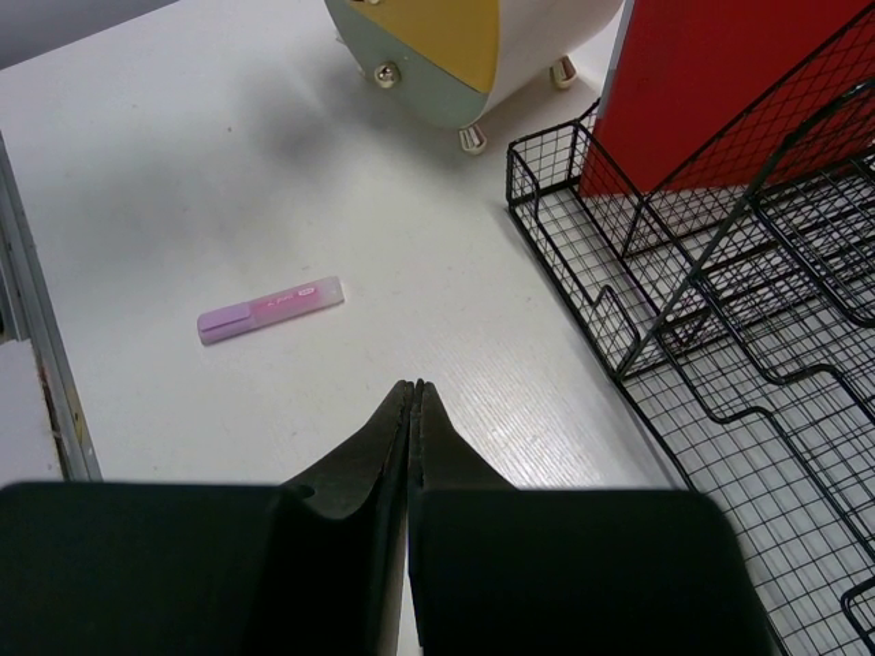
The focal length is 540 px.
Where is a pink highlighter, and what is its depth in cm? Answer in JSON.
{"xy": [270, 308], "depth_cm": 42.7}
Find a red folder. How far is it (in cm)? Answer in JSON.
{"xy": [711, 82], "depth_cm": 36.0}
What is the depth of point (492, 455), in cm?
37.4
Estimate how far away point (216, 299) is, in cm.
44.8
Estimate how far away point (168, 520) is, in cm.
3.2
